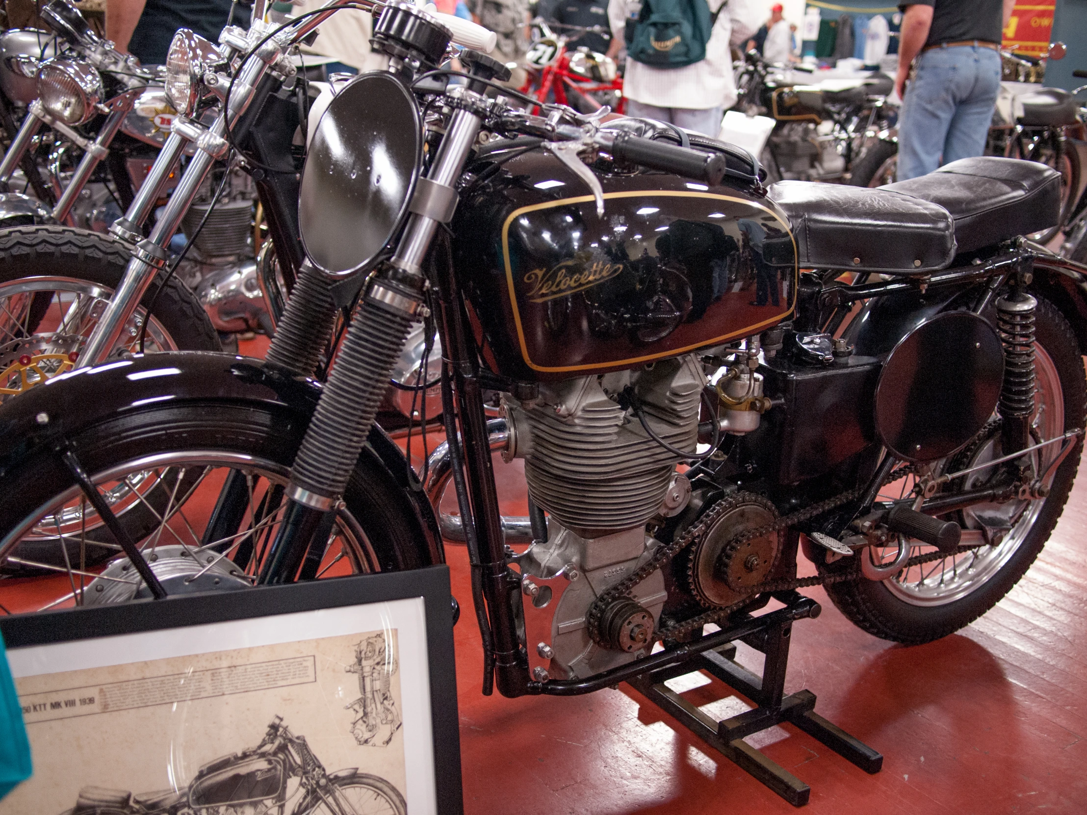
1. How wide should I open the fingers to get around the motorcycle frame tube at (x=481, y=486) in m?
about 0.03 m
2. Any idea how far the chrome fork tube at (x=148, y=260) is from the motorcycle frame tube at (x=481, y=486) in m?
about 0.70 m
